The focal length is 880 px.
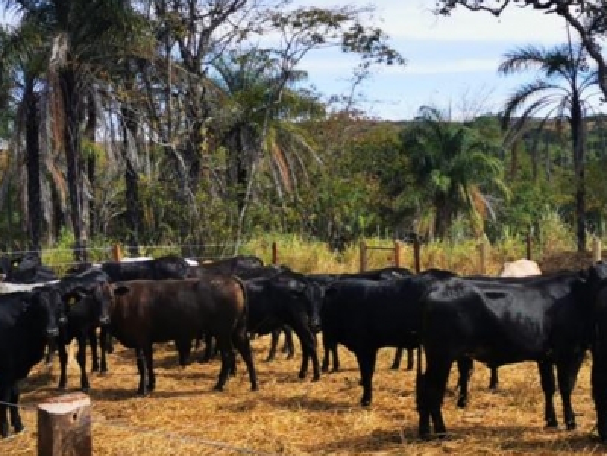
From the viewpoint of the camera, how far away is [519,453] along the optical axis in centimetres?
730

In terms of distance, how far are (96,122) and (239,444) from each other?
16245 mm

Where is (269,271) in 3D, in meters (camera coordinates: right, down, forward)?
(-0.54, 0.68, 13.78)

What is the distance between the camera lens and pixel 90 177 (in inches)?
1281

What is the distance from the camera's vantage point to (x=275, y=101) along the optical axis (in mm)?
26048

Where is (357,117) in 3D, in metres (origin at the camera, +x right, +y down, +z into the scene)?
(2.21, -4.52, 35.95)

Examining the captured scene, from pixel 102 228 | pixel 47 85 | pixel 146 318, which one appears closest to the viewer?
pixel 146 318

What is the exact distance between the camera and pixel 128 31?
2140 cm

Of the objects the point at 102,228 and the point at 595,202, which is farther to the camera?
the point at 102,228

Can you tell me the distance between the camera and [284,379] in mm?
11453

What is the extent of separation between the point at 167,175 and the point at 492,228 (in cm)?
1398

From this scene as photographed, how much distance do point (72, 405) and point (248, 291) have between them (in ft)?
25.7

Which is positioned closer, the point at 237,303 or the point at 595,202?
the point at 237,303

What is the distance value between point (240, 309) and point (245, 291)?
288 millimetres

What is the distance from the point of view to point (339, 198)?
30044 millimetres

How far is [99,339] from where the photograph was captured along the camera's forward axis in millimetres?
13303

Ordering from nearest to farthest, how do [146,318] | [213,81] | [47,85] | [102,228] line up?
1. [146,318]
2. [47,85]
3. [213,81]
4. [102,228]

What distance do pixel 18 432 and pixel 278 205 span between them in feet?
64.8

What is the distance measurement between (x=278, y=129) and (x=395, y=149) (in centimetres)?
560

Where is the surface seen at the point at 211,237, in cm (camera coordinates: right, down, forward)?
(-257, 27, 2449)

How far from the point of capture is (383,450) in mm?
7547

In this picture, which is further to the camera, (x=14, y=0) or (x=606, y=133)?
(x=606, y=133)

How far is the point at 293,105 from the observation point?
26.3 meters
